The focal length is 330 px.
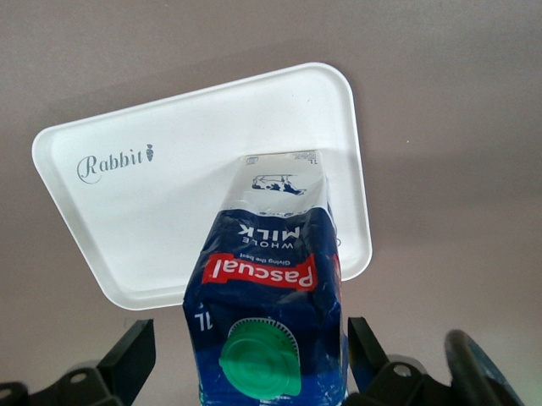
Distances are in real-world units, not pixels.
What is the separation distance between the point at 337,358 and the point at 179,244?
0.24 meters

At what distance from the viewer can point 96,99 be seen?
0.962 feet

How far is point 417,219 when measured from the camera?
0.33 m

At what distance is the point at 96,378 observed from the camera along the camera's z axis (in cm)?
10.3

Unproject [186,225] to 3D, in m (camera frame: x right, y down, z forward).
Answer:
(-0.088, 0.021, 0.332)

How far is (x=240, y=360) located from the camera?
13.1cm

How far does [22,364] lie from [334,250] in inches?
19.95

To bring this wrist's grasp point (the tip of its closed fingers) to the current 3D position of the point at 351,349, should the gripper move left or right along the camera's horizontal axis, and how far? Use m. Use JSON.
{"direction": "right", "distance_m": 0.045}

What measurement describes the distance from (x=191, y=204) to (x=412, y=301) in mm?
268

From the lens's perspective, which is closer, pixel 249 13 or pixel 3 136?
pixel 249 13

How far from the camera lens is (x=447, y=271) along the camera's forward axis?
13.85 inches

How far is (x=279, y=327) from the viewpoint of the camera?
12.9 cm

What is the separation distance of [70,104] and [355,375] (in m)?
0.32

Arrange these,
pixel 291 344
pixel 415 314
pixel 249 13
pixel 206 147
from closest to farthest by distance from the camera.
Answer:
pixel 291 344 → pixel 249 13 → pixel 206 147 → pixel 415 314

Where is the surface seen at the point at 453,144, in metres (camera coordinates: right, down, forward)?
(0.164, -0.055, 0.295)

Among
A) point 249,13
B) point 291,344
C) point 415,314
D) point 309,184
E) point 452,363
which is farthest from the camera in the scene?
point 415,314

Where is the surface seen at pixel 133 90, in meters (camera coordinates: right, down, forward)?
(-0.123, -0.100, 0.288)

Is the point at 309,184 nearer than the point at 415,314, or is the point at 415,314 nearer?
the point at 309,184

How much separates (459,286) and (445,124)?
0.602 feet

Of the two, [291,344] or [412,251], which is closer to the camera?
[291,344]

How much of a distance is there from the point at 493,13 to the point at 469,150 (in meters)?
0.11

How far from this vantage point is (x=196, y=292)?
0.446 ft

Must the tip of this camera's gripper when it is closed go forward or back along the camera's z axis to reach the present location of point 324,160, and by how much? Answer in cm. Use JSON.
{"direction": "forward", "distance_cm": 13.7}

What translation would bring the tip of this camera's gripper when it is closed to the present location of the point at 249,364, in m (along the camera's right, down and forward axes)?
(0.001, 0.004, -0.033)

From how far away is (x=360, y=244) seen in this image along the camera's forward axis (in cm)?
33.7

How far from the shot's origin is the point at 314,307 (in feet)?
0.42

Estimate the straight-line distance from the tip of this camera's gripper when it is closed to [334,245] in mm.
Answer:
58
